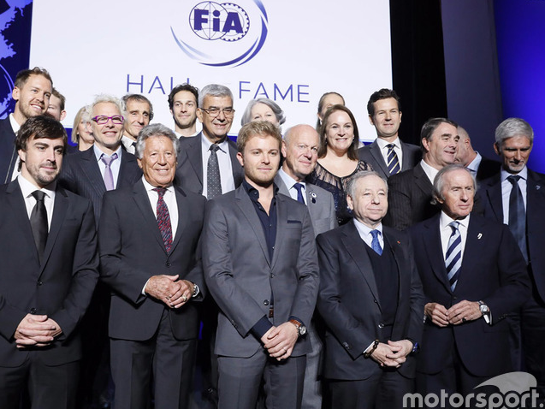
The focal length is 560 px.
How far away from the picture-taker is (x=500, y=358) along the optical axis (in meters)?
2.88

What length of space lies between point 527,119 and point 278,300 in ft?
12.1

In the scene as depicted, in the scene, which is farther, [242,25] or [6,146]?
[242,25]

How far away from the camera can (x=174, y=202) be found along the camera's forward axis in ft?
9.46

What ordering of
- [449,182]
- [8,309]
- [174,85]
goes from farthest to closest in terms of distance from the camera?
[174,85], [449,182], [8,309]

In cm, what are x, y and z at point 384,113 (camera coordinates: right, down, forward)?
(78, -63, 389)

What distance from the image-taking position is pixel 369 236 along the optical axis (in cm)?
285

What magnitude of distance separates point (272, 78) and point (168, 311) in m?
2.80

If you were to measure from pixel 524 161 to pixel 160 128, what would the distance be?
2340 mm

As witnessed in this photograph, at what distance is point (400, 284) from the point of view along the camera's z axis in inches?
109

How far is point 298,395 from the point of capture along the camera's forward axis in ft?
8.31

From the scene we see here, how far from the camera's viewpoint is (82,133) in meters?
3.90

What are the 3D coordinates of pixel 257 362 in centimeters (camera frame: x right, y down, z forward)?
(-7, 71, 249)

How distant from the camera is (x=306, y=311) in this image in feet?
8.40

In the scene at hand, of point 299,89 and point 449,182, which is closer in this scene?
point 449,182

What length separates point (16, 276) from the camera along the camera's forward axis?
94.8 inches

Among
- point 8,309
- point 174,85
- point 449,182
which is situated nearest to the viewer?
point 8,309

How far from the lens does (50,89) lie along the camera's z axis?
3.22 m

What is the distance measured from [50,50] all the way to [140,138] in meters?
2.16

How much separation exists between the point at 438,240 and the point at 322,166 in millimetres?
865

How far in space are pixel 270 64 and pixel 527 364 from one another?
3100 mm

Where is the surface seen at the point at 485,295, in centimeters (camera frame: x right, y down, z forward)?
(111, 48, 293)

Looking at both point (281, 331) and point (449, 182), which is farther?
point (449, 182)
